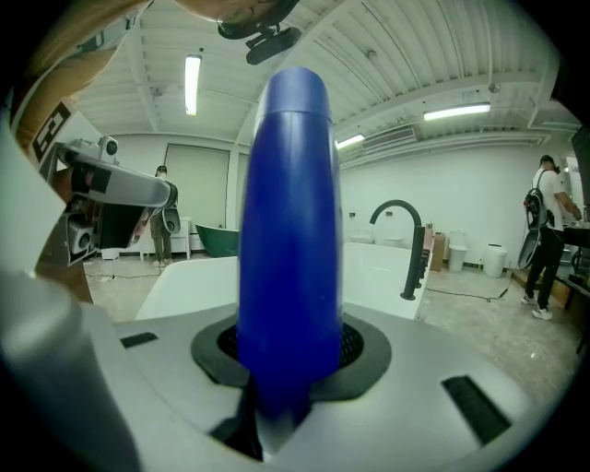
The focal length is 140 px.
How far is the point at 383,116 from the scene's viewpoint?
194.9 centimetres

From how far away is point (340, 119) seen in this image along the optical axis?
2.280 meters

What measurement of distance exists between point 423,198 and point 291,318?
374.6 cm

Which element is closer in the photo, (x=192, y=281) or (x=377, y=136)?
(x=192, y=281)

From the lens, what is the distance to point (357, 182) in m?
3.817

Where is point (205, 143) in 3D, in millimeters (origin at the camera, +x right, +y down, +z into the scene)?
(-2195, -2133, 2664)

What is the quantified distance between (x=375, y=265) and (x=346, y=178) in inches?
147.09

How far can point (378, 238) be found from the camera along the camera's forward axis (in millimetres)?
3347

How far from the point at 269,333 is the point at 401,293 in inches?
17.16

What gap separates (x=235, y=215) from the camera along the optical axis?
11.209ft

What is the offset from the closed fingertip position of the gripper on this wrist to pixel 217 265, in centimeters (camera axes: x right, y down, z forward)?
(-38.6, 11.7, 51.9)

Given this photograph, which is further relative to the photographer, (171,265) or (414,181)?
(414,181)

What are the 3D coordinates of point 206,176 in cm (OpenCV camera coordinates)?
(-220.0, -134.9, 291.9)

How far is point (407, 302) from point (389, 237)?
3123mm

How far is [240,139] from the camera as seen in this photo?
112.05 inches

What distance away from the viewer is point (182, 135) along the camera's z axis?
219.0 centimetres

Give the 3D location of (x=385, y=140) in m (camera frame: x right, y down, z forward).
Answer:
(1.953, -1.990, 2.400)

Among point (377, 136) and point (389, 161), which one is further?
point (389, 161)

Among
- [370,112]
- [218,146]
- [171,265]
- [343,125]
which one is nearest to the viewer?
[171,265]

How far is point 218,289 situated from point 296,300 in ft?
2.331

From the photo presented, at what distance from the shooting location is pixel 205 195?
117.39 inches

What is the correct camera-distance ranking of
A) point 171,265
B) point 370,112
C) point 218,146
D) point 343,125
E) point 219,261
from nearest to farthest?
point 171,265
point 219,261
point 370,112
point 343,125
point 218,146

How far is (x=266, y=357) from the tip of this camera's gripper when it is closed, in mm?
57

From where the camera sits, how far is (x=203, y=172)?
2867 mm

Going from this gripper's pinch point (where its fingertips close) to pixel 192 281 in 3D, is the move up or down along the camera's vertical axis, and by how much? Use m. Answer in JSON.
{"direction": "down", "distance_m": 0.163}

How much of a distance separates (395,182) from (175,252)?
16.763ft

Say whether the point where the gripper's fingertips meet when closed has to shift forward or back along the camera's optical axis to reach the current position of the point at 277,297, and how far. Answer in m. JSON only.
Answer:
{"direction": "back", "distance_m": 0.056}
